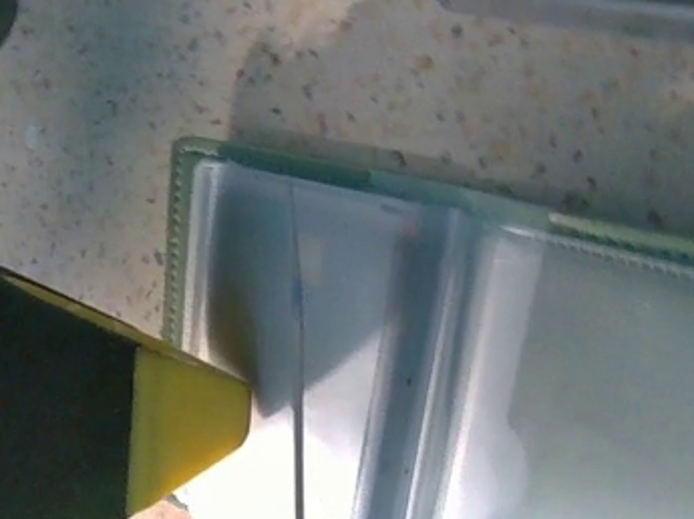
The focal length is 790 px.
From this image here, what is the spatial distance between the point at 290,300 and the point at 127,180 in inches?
3.10

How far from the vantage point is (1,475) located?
0.142 metres

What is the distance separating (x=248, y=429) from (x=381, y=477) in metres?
0.035

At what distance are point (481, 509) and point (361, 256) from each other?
0.057 metres

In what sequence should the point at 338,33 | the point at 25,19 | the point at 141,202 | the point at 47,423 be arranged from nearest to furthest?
the point at 47,423
the point at 338,33
the point at 141,202
the point at 25,19

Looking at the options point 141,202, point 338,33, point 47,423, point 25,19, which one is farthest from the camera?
point 25,19

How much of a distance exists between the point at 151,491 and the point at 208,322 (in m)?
0.052

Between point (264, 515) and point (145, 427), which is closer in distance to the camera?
point (145, 427)

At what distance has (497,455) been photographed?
0.154 meters

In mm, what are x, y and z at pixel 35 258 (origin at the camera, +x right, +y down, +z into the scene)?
(-106, 0, 262)

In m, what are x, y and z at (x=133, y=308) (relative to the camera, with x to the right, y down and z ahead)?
(-0.064, 0.015, 0.231)

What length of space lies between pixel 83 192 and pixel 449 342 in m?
0.137

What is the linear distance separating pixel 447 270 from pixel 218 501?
0.093 meters

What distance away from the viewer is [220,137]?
0.663 ft

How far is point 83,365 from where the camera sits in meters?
0.148

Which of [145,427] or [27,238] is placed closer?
[145,427]

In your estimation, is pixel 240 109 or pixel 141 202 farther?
pixel 141 202

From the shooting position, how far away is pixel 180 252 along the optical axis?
0.677 ft

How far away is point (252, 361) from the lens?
0.186 meters

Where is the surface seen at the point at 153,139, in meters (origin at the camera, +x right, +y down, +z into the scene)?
(-0.053, -0.033, 0.218)

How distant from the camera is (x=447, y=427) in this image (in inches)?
6.27

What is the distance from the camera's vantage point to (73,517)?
0.147 m

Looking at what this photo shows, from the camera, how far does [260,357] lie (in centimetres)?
18.4
